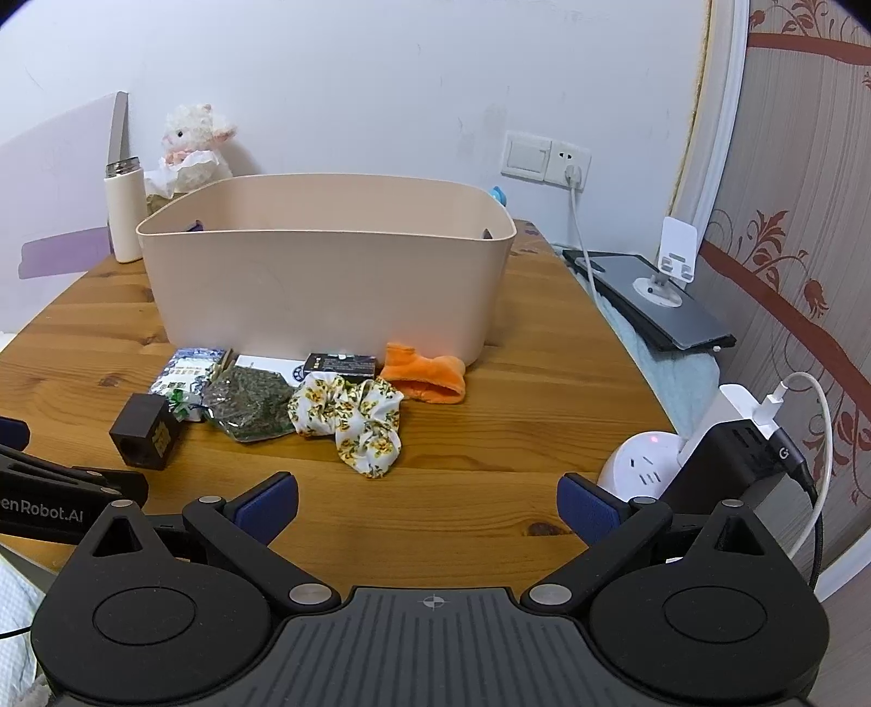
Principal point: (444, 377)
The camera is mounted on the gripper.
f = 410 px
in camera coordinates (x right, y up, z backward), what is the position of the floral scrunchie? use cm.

(-4.8, -2.1, -25.7)

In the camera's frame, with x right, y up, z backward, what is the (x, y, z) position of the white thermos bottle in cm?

(-42.8, 27.4, -38.5)

